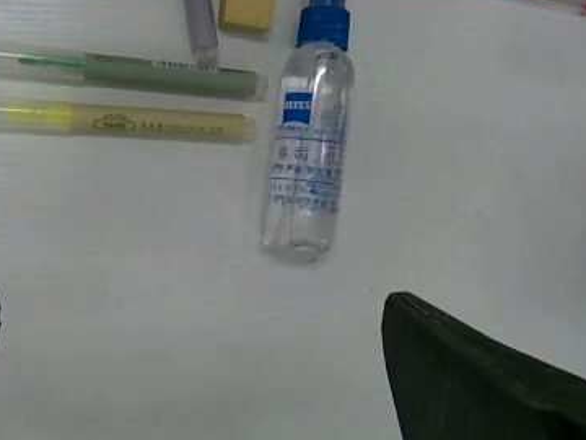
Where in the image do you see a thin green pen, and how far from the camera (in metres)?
(122, 72), 0.260 metres

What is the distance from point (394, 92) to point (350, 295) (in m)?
0.101

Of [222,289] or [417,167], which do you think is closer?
[222,289]

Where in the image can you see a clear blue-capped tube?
(306, 145)

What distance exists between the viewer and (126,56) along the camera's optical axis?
0.267 m

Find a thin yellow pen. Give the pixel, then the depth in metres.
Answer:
(113,121), 0.258 metres

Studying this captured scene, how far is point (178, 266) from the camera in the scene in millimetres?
281

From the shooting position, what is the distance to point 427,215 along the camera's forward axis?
0.330m

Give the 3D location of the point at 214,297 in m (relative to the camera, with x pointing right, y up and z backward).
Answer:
(-0.036, -0.035, -0.288)

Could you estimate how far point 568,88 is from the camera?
360 millimetres

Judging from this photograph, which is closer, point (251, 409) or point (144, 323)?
point (144, 323)

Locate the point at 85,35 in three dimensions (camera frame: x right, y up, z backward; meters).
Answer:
(-0.087, 0.078, -0.260)

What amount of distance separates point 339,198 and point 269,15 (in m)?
0.085

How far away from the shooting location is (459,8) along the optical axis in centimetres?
33.1

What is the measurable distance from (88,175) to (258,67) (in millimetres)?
91

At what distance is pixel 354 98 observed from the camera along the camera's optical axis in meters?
0.311

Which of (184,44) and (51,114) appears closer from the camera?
(51,114)

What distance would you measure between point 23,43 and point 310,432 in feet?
0.724

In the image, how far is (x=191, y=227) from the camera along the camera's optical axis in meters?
0.282

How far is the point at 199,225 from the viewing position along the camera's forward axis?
0.284m
